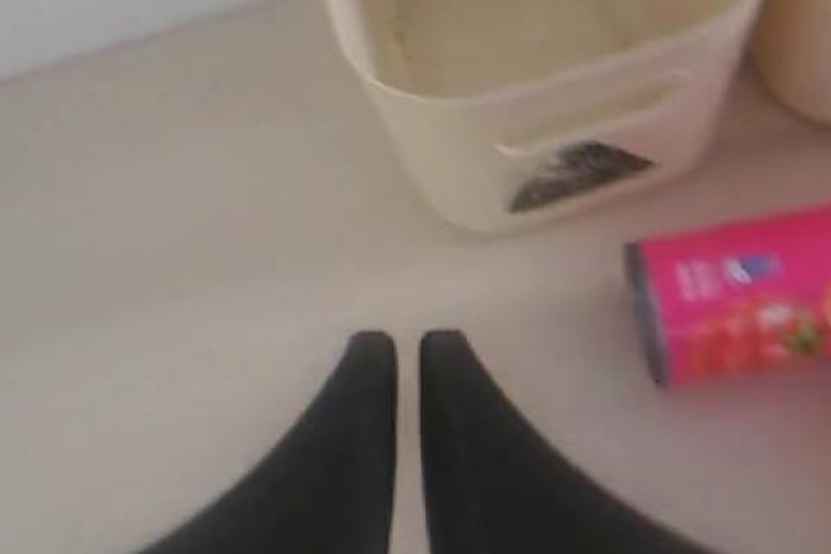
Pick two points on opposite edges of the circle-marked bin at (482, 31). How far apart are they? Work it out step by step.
Real size ~ 16.9 cm
Edge pixels: (335, 31), (748, 31)
Apparent size = 748 - 335 = 413 px
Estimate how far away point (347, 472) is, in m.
0.079
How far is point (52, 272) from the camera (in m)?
0.511
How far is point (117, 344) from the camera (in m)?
0.474
